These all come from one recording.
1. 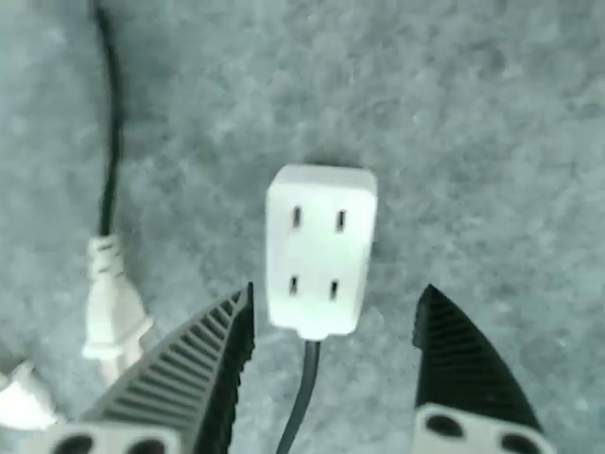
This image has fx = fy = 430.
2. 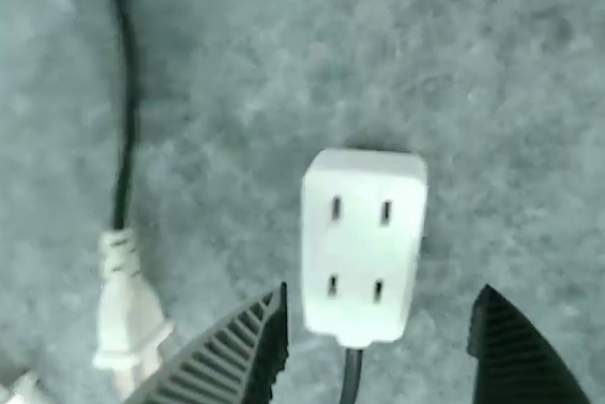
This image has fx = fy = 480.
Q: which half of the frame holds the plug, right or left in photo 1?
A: Left.
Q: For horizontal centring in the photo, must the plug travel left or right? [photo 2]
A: Right.
